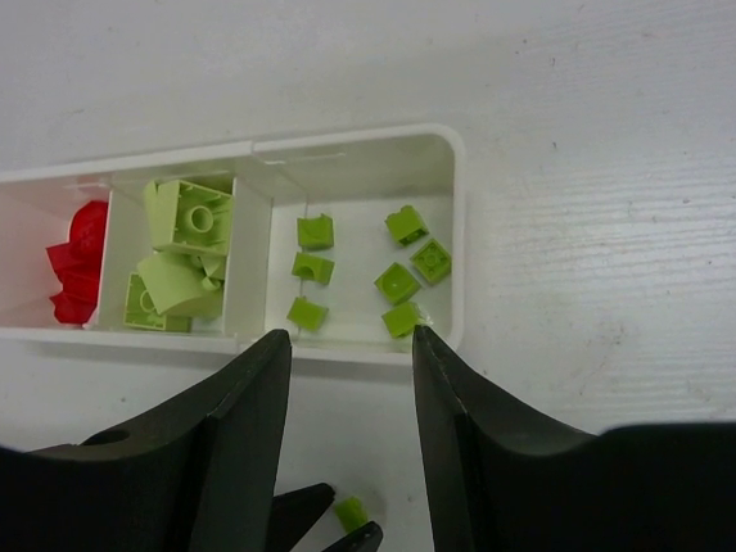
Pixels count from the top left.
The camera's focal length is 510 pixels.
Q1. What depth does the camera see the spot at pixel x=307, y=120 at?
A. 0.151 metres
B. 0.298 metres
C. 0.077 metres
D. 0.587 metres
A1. B

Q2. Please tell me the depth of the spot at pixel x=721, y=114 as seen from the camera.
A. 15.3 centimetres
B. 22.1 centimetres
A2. B

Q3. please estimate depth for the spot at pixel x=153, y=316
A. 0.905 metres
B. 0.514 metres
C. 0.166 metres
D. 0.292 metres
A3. D

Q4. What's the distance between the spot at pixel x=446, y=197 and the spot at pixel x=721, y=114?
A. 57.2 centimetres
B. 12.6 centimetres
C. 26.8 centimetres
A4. B

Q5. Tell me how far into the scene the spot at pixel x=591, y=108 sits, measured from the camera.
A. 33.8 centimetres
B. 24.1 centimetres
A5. B

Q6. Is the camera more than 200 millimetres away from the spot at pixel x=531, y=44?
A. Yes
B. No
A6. A

